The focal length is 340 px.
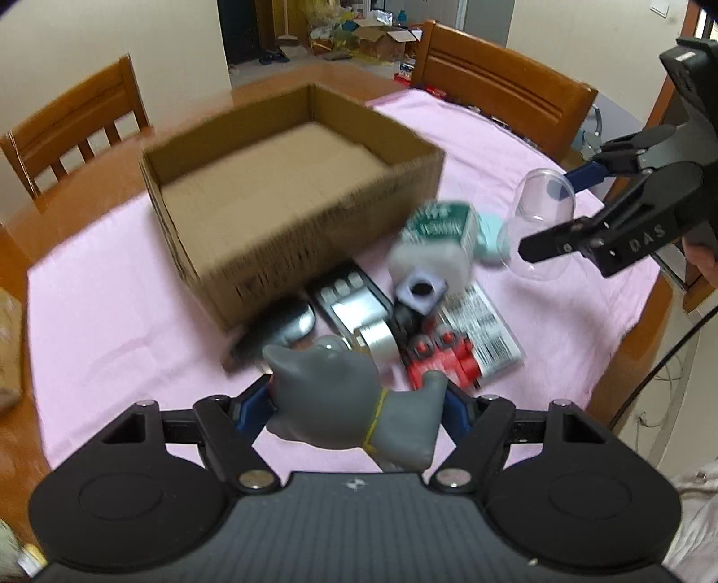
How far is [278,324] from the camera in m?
0.26

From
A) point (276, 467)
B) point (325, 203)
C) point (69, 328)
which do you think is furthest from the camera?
point (69, 328)

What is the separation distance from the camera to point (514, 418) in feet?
0.28

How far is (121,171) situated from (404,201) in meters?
0.44

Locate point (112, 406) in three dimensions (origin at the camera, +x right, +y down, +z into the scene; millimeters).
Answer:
(-209, 90, 221)

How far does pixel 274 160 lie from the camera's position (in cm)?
37.6

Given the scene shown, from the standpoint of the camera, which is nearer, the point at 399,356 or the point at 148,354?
the point at 399,356

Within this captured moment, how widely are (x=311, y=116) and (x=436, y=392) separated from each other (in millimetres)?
441

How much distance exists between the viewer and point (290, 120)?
1.351 ft

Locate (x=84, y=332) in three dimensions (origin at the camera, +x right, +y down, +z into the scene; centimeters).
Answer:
(-27.6, 3.1, 25.7)

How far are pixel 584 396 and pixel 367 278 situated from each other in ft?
0.73

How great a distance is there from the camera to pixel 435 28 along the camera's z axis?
50.2cm

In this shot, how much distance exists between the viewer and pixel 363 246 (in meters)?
0.30

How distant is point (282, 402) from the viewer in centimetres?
11.9

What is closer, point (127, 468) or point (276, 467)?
point (127, 468)

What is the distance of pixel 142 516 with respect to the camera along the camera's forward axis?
4.1 centimetres

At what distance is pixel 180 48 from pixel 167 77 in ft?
0.65

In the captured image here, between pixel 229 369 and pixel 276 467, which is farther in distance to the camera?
pixel 229 369

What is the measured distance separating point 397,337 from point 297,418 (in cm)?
12.4

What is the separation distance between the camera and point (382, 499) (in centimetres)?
5.4

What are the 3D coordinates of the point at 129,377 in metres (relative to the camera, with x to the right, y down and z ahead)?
(-0.197, 0.065, 0.237)

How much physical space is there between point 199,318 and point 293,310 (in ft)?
0.29

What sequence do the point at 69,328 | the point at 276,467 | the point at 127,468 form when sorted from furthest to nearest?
the point at 69,328, the point at 276,467, the point at 127,468
